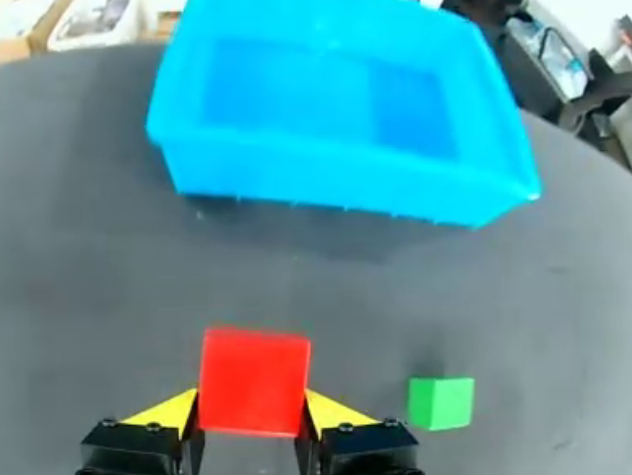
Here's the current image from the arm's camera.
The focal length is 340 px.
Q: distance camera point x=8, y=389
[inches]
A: Estimated at 5.2 inches.
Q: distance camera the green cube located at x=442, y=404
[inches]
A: Estimated at 6.8 inches.
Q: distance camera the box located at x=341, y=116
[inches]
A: Estimated at 9.8 inches.
